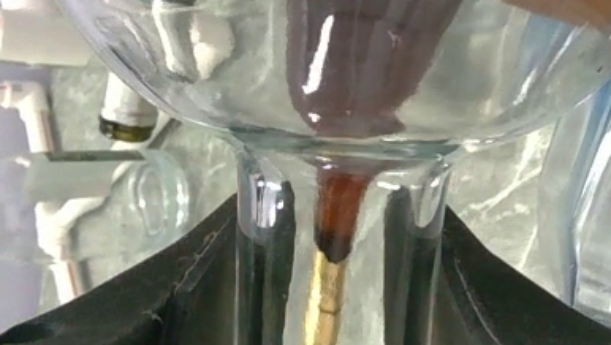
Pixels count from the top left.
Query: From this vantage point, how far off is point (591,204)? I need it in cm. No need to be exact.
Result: 32 cm.
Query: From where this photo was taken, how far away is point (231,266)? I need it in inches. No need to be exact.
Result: 4 in.
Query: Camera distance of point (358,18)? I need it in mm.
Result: 76 mm.
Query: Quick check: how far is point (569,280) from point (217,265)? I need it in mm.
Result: 276 mm.
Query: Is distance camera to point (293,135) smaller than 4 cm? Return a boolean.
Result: False
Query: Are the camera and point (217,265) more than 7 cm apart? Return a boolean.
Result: True
